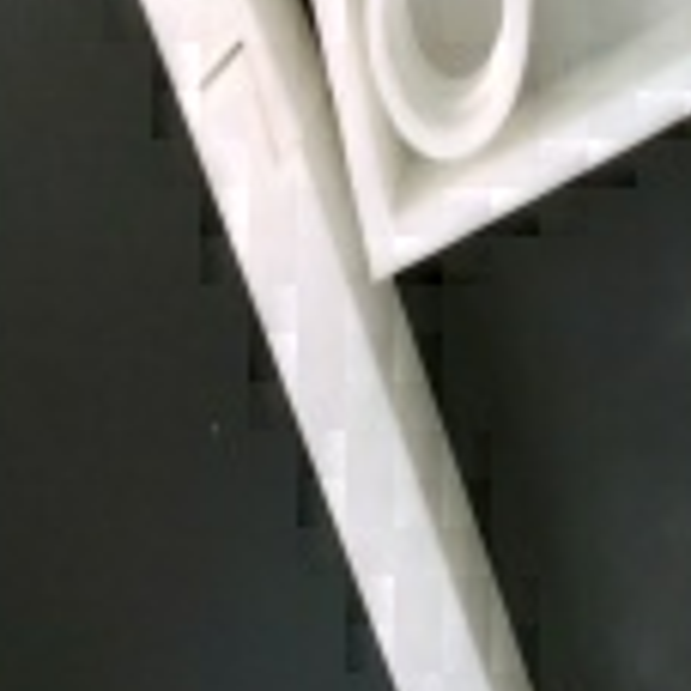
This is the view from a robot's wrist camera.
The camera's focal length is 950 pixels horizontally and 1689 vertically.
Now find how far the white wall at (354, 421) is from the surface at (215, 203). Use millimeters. My estimate is 51 millimeters.
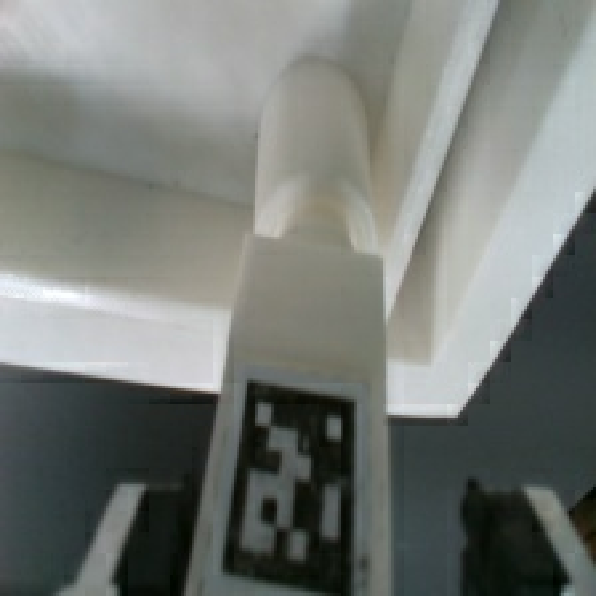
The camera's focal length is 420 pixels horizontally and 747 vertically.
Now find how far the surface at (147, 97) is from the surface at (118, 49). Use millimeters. My estimate is 10 millimeters.
